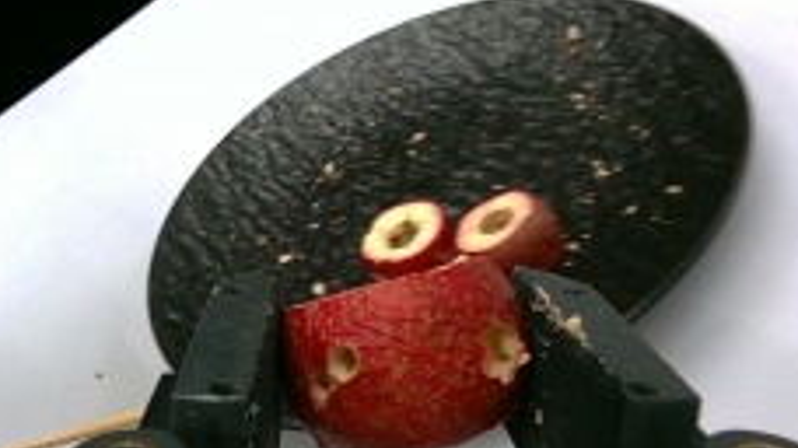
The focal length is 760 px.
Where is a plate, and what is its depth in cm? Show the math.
Position in the image: (572, 106)
Edge pixels: (181, 199), (748, 135)
Apparent size = √((748 − 181)² + (199 − 135)²) = 571 px
Physical size ≈ 20.6 cm
Depth = focal length × physical size / apparent size = 760 × 20.6 / 571 = 27.4 cm
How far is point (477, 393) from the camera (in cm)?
8.7
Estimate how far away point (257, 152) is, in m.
0.326
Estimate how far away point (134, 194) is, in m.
0.390
